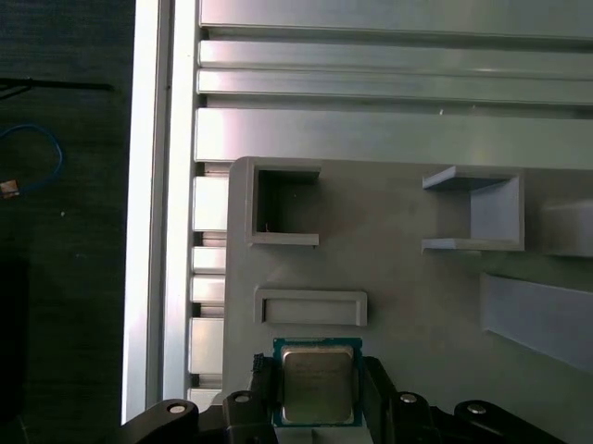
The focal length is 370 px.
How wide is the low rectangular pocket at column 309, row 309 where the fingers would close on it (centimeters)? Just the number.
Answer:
1.8
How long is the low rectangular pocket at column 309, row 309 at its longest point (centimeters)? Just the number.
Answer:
5.8
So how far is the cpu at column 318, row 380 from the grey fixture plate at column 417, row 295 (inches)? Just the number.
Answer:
3.3
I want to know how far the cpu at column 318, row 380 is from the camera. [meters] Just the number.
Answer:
0.147
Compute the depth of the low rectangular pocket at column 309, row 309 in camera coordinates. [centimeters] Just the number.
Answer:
19.0
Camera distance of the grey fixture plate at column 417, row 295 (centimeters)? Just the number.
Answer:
20.1
